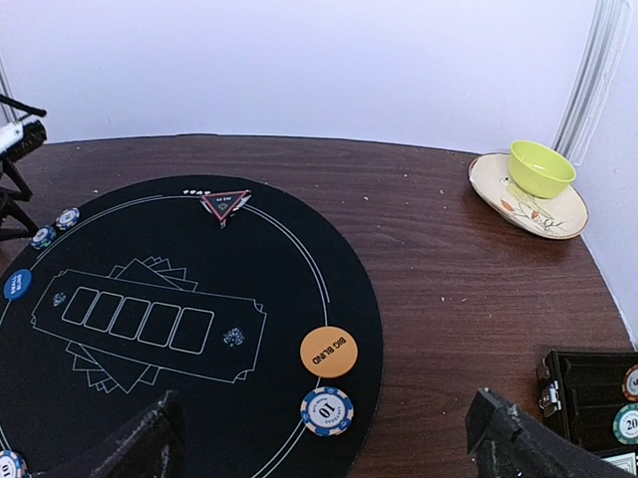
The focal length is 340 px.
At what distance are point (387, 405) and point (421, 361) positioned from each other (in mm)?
52

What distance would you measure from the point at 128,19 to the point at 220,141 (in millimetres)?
287

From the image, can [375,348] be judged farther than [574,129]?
No

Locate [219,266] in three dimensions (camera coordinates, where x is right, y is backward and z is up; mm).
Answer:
(-110, -345, -32)

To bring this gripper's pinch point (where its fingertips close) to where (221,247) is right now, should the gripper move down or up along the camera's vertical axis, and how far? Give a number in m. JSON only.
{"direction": "up", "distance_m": 0.042}

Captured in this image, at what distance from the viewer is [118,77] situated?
49.7cm

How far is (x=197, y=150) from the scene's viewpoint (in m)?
0.523

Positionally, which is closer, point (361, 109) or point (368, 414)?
point (368, 414)

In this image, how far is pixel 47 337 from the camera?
0.261 meters

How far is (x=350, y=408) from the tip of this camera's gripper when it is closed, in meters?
0.164

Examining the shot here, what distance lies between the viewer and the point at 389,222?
40.5 centimetres

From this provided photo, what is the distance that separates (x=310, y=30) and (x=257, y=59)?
3.79 inches

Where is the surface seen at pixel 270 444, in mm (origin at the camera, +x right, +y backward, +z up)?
(-40, -220, -157)

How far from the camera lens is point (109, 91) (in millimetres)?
515

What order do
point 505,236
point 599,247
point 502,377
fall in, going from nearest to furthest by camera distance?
1. point 502,377
2. point 505,236
3. point 599,247

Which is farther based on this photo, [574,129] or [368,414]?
[574,129]

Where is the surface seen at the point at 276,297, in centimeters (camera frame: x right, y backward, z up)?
(-4.6, -32.0, -5.9)

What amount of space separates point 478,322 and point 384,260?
0.396 ft

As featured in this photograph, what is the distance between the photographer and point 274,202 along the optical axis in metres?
0.422

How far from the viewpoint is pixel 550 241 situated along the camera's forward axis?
1.277ft

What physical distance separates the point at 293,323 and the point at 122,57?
54.8 cm

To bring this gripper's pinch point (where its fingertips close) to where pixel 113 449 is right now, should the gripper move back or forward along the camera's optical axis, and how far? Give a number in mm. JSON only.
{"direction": "back", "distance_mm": 36}

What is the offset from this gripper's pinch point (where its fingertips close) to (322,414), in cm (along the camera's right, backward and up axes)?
(-0.3, -14.0, -8.0)

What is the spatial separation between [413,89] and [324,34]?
0.164 m

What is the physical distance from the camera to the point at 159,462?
75 mm

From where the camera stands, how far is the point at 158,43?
459 millimetres

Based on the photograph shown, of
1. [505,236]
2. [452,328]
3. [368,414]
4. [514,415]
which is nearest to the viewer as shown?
[514,415]
